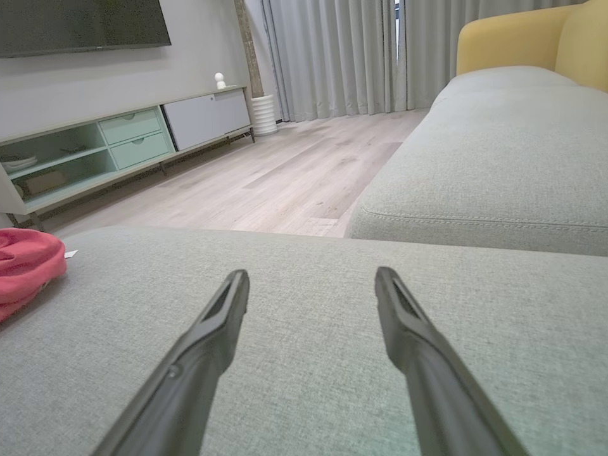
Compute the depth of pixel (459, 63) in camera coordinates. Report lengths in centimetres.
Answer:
226.9 centimetres
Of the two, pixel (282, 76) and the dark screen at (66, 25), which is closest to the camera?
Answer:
the dark screen at (66, 25)
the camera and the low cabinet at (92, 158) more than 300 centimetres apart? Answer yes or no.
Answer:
no
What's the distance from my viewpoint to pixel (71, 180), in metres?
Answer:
1.862 metres
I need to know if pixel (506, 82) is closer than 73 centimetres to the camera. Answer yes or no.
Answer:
no
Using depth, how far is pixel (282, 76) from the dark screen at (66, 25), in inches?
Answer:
87.9 inches
